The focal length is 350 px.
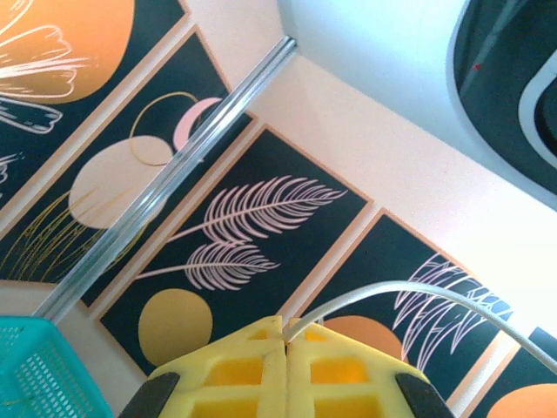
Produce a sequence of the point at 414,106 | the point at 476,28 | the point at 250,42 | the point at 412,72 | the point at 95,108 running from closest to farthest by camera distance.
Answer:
1. the point at 95,108
2. the point at 250,42
3. the point at 476,28
4. the point at 412,72
5. the point at 414,106

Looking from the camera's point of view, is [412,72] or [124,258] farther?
[412,72]

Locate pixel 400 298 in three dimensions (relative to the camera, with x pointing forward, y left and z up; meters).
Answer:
(0.696, -0.252, -0.177)

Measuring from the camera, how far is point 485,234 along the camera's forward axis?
68.8 cm

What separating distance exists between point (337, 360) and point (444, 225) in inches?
28.41

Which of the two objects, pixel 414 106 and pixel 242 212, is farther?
pixel 414 106

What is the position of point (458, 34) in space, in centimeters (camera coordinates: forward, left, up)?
(190.7, -101.5, 98.8)

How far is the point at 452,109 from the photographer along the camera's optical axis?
2374 mm

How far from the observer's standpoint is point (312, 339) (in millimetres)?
80

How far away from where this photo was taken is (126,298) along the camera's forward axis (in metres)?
0.811

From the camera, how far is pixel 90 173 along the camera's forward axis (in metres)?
0.673

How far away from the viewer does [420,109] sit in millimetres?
2551

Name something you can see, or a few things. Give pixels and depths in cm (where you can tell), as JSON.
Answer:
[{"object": "whitish cable", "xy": [409, 286]}, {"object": "teal basket", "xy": [39, 370], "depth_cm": 63.4}]

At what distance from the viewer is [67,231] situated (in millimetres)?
721

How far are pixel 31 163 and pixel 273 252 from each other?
482 millimetres

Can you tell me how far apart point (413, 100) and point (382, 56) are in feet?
1.470

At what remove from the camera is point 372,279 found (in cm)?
71.7

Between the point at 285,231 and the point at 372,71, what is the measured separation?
211.5 cm
